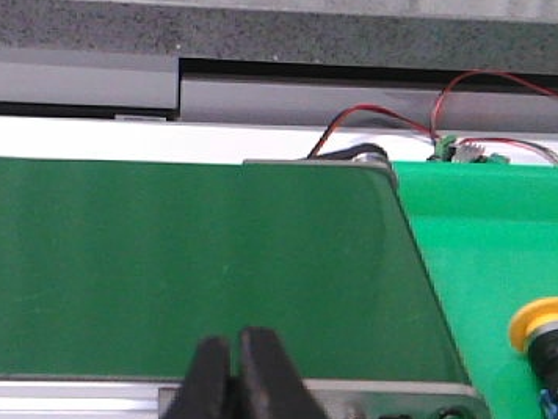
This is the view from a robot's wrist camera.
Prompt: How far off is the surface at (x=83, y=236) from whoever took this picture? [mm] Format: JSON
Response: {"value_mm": 330}

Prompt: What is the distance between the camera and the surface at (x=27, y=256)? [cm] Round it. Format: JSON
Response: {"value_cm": 31}

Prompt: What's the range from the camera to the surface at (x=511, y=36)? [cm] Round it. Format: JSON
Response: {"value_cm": 54}

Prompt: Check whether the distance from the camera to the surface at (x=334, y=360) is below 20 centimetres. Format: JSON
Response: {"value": false}

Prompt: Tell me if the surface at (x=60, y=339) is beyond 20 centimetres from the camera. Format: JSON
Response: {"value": true}

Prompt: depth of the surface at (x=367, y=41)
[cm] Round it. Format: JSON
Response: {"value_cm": 54}

